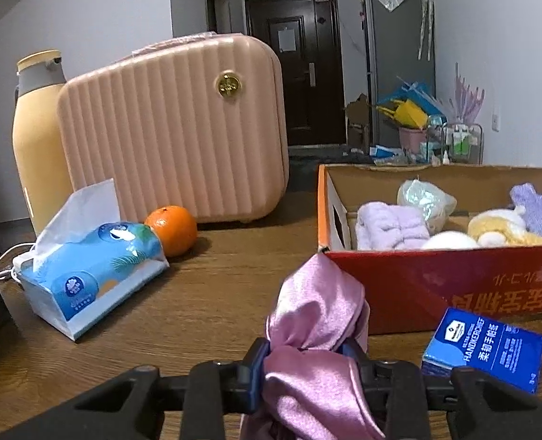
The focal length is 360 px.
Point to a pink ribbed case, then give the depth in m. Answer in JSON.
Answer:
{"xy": [175, 132], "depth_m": 0.408}

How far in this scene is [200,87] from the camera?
0.384 meters

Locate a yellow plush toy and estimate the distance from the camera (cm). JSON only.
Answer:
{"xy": [499, 227], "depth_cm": 24.3}

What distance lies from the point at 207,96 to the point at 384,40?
105.91 inches

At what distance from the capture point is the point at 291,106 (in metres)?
4.569

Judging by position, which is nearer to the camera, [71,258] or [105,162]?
[71,258]

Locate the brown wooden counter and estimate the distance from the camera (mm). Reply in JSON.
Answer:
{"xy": [214, 302], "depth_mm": 304}

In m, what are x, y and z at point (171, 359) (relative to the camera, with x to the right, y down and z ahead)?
(-0.075, 0.100, 0.241)

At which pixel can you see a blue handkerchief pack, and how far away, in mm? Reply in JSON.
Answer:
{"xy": [483, 350], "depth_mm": 171}

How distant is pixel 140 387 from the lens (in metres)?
0.081

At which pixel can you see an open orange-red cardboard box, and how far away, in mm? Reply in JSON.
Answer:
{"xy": [489, 283], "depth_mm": 206}

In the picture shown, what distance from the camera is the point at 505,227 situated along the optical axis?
242mm

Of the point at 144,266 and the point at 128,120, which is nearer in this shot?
the point at 144,266

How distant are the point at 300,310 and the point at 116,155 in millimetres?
379

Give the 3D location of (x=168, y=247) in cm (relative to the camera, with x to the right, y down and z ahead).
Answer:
(-11.2, 2.8, 37.6)

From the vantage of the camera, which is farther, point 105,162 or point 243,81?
point 105,162

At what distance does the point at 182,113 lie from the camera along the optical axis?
0.398 metres

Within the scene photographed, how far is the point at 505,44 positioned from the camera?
127.7cm

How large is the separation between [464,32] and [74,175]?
7.475ft

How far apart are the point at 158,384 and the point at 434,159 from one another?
2.225 metres

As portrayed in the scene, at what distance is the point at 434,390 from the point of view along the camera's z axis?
8.4 cm

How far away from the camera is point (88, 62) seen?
247.6 centimetres

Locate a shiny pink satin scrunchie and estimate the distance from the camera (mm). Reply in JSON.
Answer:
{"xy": [313, 317], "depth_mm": 139}
